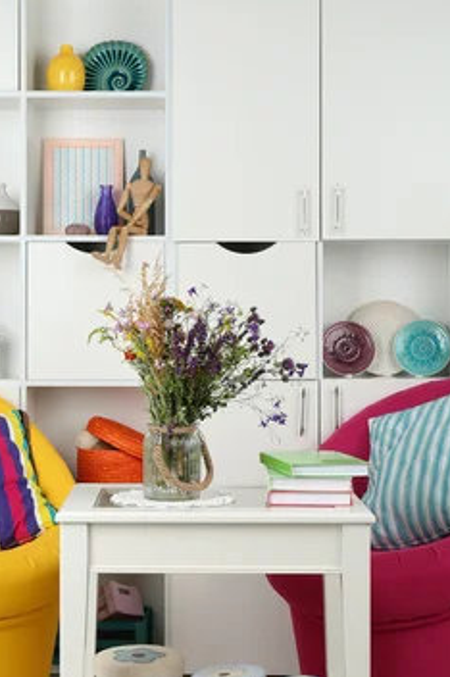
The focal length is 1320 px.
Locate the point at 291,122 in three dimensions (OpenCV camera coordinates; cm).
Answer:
(20, -65, 395)

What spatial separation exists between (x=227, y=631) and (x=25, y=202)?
1.43m

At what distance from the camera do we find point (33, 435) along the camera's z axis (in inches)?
151

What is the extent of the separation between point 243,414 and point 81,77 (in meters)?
1.15

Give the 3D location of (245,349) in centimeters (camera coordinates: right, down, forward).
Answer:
(4, 2, 283)

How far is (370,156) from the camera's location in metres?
3.96

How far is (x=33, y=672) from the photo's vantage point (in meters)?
3.39

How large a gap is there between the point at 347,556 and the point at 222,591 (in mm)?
1344

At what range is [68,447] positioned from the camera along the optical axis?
4290mm

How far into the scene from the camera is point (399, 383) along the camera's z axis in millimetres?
3992

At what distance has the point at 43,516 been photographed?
141 inches

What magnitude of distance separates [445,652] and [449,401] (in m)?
0.68

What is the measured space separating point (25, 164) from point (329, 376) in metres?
1.14

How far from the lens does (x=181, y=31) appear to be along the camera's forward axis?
394cm

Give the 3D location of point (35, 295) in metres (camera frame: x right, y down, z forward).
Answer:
(-0.57, -0.13, 3.99)

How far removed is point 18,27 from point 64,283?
79cm

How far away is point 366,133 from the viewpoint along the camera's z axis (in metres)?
3.96

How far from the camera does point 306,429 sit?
3.98 metres
